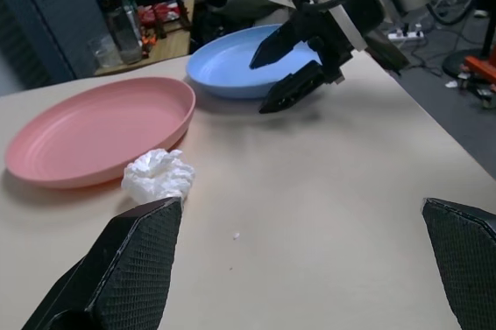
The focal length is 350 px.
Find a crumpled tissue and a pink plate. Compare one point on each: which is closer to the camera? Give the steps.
Crumpled tissue: pixel (159, 175), depth ≈ 26.8 cm
Pink plate: pixel (97, 134), depth ≈ 37.6 cm
Compare the depths: 26.8 < 37.6
Closer: crumpled tissue
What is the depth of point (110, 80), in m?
0.505
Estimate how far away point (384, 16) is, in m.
0.310
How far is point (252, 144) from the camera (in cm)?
32.8
